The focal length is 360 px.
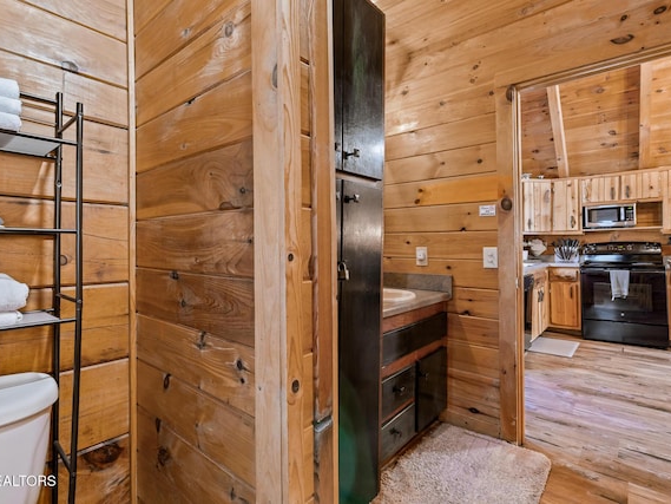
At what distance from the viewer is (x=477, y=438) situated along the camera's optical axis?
2.24 m

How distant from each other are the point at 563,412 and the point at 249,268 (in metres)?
2.86

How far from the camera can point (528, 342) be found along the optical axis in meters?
4.25

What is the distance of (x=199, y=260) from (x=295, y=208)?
0.39m

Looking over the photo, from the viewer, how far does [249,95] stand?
2.71 ft

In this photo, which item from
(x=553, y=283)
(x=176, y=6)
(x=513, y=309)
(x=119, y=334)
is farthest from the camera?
(x=553, y=283)

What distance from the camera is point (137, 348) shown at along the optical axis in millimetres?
1290

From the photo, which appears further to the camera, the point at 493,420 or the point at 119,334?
the point at 493,420

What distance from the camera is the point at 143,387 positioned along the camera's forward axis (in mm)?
1262

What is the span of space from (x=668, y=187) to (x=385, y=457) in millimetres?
4950

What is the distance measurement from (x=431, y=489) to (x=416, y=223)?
1.59 metres

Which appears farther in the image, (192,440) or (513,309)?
(513,309)

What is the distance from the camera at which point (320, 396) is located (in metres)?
0.82

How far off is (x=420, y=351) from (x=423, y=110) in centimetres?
164

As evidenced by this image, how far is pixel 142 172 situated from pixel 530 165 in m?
5.77

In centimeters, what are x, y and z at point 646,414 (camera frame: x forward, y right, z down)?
(262, 222, 116)

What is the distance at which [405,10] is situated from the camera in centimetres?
257

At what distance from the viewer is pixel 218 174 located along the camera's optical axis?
92cm

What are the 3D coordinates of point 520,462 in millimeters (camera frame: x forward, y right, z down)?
(2002, 1017, 1156)

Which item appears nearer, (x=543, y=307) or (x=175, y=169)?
(x=175, y=169)

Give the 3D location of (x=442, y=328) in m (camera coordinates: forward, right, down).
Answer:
(2.40, 0.71, 0.51)

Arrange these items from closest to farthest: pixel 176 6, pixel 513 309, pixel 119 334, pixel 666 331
pixel 176 6
pixel 119 334
pixel 513 309
pixel 666 331

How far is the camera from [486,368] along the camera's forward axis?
7.50ft
